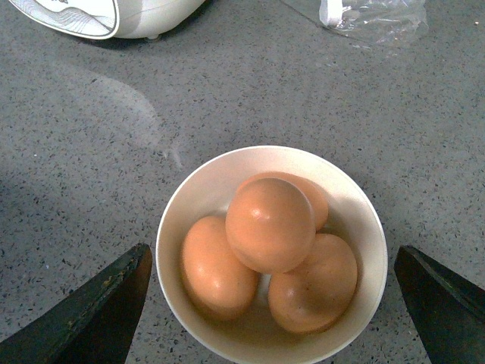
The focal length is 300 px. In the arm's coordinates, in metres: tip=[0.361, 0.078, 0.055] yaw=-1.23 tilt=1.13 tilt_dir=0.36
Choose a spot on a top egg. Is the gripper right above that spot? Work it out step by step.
Top egg: at (270, 224)
Spot straight below the gripper: (261, 308)
Gap right in the image ≈ 0.003 m
Gap up in the image ≈ 0.018 m
Image right, in the arm's axes = (cos(yaw), sin(yaw)) = (cos(-1.23), sin(-1.23)) = (0.334, -0.942)
Image up, in the arm's axes = (-sin(yaw), cos(yaw)) = (0.942, 0.334)
Move = gap right · image right + gap up · image up = 0.003 · (0.334, -0.942) + 0.018 · (0.942, 0.334) = (0.018, 0.003) m
Target = tip + move = (0.361, 0.078) + (0.018, 0.003) = (0.379, 0.081) m
Distance to move = √(0.018² + 0.003²) = 0.018 m
Lined up (within 0.02 m)? 0.018 < 0.02, so yes
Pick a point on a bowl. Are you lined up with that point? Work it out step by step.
Bowl: at (198, 186)
Spot straight below the gripper: (261, 308)
Gap right in the image ≈ -0.035 m
Gap up in the image ≈ 0.059 m
Image right, in the arm's axes = (cos(yaw), sin(yaw)) = (cos(-1.23), sin(-1.23)) = (0.334, -0.942)
Image up, in the arm's axes = (-sin(yaw), cos(yaw)) = (0.942, 0.334)
Move = gap right · image right + gap up · image up = -0.035 · (0.334, -0.942) + 0.059 · (0.942, 0.334) = (0.044, 0.053) m
Target = tip + move = (0.361, 0.078) + (0.044, 0.053) = (0.405, 0.131) m
Distance to move = √(0.044² + 0.053²) = 0.069 m
Lined up (within 0.02 m)? 0.069 ≥ 0.02, so no
